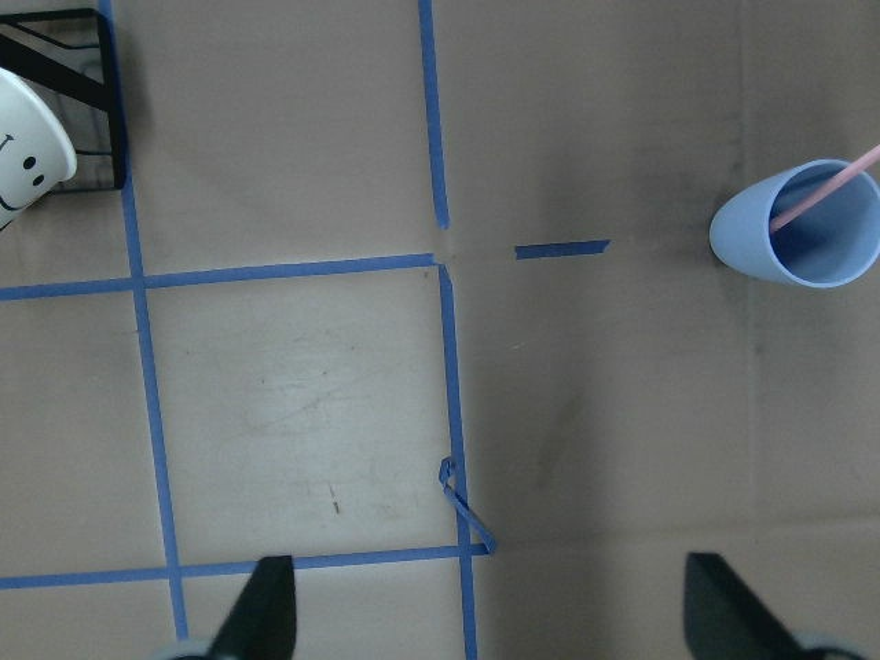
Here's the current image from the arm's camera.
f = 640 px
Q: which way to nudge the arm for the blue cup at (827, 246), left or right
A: For the blue cup at (827, 246), it's right.
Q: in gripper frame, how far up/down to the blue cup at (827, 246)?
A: You'd move 87 mm up.
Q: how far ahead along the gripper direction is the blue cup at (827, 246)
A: Approximately 283 mm.
